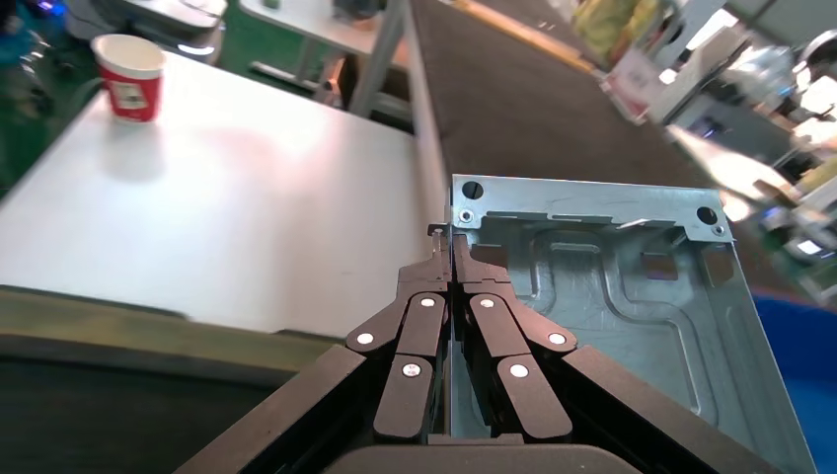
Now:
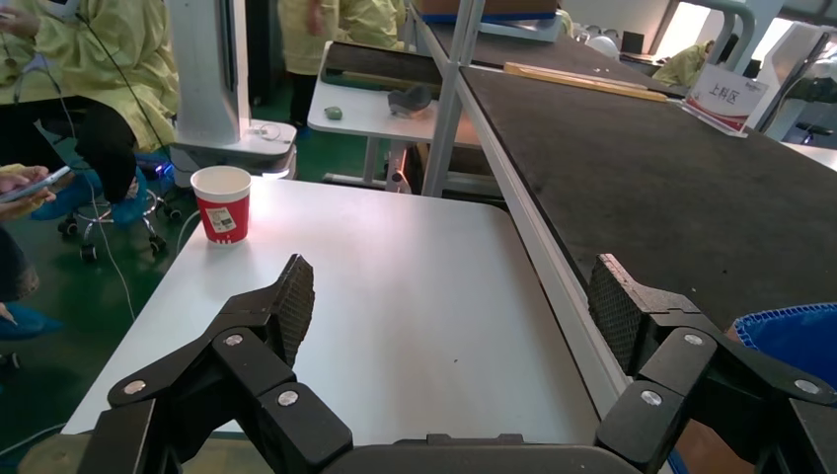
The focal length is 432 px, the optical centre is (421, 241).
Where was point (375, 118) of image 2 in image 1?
[316, 16]
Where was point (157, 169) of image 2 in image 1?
[44, 5]
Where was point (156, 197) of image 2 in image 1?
[41, 42]
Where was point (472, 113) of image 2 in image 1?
[410, 41]
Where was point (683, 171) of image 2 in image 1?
[577, 145]
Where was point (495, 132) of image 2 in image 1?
[424, 68]
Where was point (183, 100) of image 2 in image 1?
out of view
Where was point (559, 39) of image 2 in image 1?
out of view
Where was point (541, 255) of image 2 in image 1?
[433, 195]
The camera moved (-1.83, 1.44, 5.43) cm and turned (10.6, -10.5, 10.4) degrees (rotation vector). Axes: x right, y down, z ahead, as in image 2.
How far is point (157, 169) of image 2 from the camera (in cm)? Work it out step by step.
Same point in image 1: (44, 5)
Lens distortion: small
Corrected for the turn = (44, 5) rotated by (-10.6, 10.5, -10.4) degrees = (160, 173)
Parallax in y = 173 - 169 = 4 px, too small to triangulate
Depth: about 204.0 cm
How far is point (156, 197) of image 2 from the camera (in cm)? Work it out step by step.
Same point in image 1: (41, 42)
Lens distortion: small
Corrected for the turn = (41, 42) rotated by (-10.6, 10.5, -10.4) degrees = (159, 202)
Parallax in y = 202 - 197 = 5 px, too small to triangulate
Depth: about 182.8 cm
